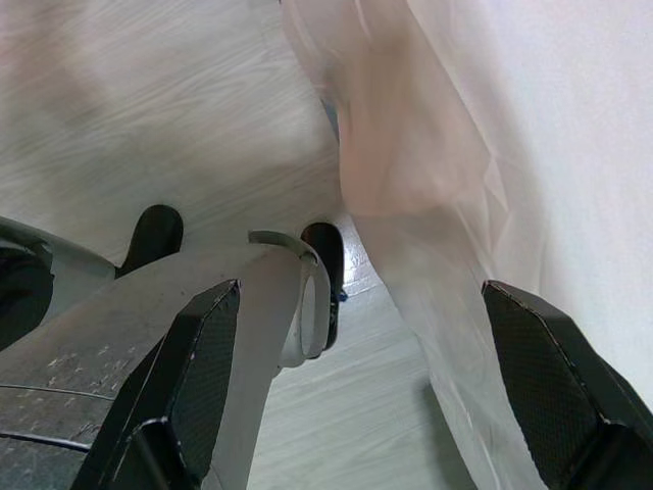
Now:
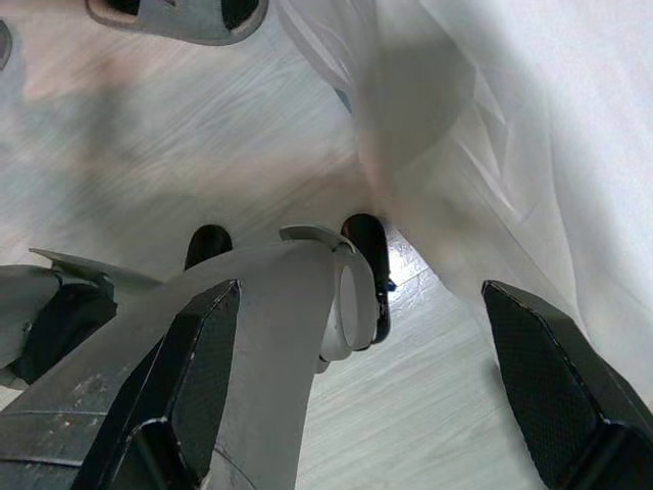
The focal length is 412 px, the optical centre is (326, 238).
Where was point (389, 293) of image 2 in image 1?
[340, 303]
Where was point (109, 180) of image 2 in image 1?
[60, 140]
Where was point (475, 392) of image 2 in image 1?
[404, 406]
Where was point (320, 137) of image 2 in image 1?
[296, 138]
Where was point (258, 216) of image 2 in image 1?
[219, 207]
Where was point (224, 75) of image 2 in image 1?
[207, 54]
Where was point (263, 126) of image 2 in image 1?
[240, 116]
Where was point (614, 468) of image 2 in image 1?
on the gripper
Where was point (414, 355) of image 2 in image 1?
[353, 366]
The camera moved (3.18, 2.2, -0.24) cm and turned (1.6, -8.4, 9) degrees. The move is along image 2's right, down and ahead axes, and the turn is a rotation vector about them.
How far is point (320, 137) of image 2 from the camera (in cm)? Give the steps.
Match in image 1: (296, 138)
Lens distortion: small
With the camera's turn undone = (296, 138) rotated by (-1.6, 8.4, -9) degrees = (342, 151)
Parallax in x = 342 - 320 = 22 px
Pixels from centre = 342 - 326 = 16 px
Depth = (focal length * move right - pixels from centre * move ahead) / parallax = (412 * 3.18 - 16 * (-0.24)) / 22 = (1310.16 - (-3.84)) / 22 = 1314 / 22 = 59.7 cm
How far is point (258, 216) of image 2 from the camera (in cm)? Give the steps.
Match in image 1: (219, 207)
Lens distortion: small
With the camera's turn undone = (219, 207) rotated by (-1.6, 8.4, -9) degrees = (279, 231)
Parallax in x = 279 - 258 = 21 px
Pixels from centre = 279 - 326 = -47 px
Depth = (focal length * move right - pixels from centre * move ahead) / parallax = (412 * 3.18 - (-47) * (-0.24)) / 21 = (1310.16 - 11.28) / 21 = 1298.88 / 21 = 61.9 cm
